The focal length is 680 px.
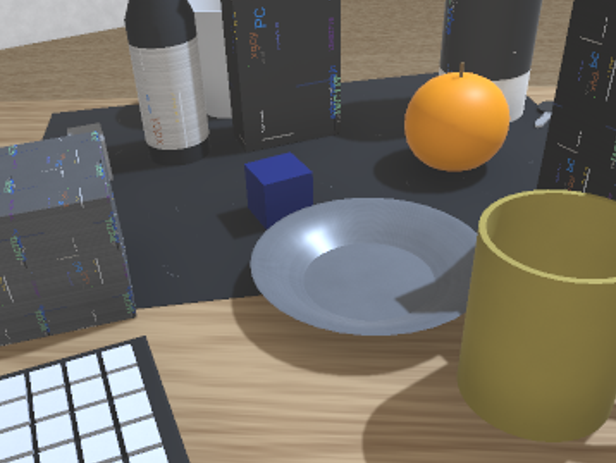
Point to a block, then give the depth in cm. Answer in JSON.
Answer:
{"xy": [277, 188], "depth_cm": 46.4}

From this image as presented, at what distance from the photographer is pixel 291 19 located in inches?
21.27

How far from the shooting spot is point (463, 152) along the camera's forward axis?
1.655 feet

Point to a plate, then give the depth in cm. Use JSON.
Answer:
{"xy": [367, 265], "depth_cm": 43.1}

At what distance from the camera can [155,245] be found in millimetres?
466

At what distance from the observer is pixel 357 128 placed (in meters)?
0.616

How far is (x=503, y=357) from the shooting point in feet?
0.992

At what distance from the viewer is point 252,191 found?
485 mm

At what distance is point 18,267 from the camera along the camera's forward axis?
357 mm

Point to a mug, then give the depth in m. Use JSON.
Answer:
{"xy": [570, 329], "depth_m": 0.280}
